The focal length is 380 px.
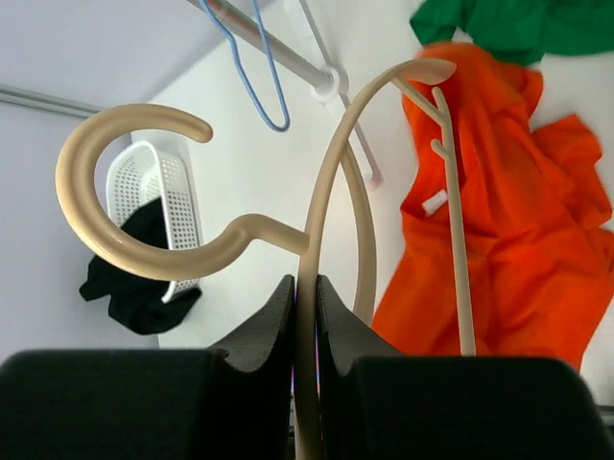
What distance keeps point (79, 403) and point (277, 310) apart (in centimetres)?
7.2

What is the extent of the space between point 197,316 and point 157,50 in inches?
22.69

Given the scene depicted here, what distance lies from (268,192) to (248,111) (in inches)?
6.55

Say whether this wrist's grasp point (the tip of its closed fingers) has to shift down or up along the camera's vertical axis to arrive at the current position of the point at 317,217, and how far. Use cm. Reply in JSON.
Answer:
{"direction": "up", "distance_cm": 2.3}

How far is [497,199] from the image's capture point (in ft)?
1.327

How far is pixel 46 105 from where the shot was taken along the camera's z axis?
2.824ft

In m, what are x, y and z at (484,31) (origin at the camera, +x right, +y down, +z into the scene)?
(0.210, -0.244, 0.450)

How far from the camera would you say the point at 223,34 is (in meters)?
0.769

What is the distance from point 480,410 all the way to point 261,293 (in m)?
0.694

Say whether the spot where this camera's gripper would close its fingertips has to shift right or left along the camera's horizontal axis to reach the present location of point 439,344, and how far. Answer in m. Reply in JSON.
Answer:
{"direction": "right", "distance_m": 0.145}

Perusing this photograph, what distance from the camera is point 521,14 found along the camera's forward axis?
42.3 centimetres

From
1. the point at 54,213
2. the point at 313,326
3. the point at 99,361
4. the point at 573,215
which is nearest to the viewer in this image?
the point at 99,361

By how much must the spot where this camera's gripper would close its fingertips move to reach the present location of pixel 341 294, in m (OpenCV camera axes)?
(0.048, 0.083, 0.450)

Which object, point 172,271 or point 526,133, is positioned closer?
point 172,271

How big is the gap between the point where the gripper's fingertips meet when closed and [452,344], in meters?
0.330

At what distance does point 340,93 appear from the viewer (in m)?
0.579

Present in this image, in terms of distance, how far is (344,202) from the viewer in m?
0.594

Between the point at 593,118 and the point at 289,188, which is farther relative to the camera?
the point at 289,188

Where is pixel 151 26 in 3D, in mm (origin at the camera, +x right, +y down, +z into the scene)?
(-307, -394, 710)

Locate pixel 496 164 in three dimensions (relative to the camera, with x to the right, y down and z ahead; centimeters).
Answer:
(19.6, -7.2, 39.6)

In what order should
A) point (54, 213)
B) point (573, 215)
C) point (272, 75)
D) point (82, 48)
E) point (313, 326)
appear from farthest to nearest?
point (54, 213)
point (82, 48)
point (272, 75)
point (573, 215)
point (313, 326)

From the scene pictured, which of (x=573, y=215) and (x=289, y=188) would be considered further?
(x=289, y=188)

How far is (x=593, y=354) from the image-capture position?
1.334 feet

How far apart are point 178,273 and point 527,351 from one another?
0.413 meters

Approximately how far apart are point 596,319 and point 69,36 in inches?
36.54

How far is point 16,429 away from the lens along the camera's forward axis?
3.0cm

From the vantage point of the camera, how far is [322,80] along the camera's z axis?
0.564 metres
